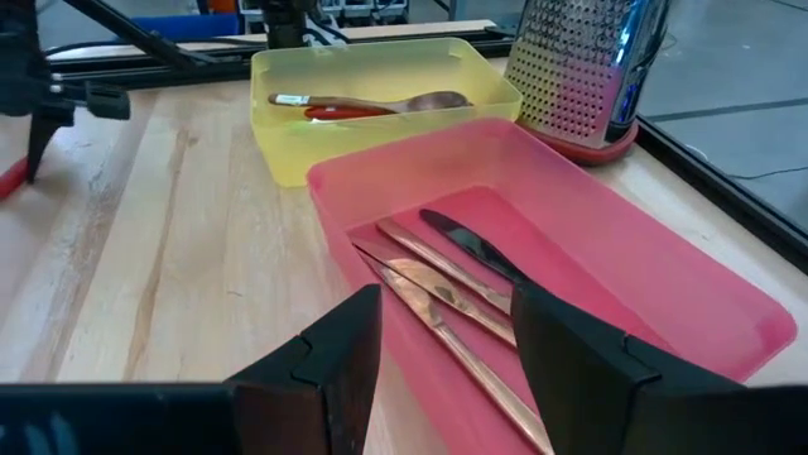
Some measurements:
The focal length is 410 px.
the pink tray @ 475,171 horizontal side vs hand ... right
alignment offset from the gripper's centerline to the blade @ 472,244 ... 4.3 centimeters right, 7.2 centimeters down
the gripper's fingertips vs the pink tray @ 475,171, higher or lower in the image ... lower
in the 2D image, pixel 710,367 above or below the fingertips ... below
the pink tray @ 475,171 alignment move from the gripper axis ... 5.4 centimeters right, 2.8 centimeters down
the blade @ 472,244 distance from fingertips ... 22.8 centimeters
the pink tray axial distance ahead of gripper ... 28.3 centimeters
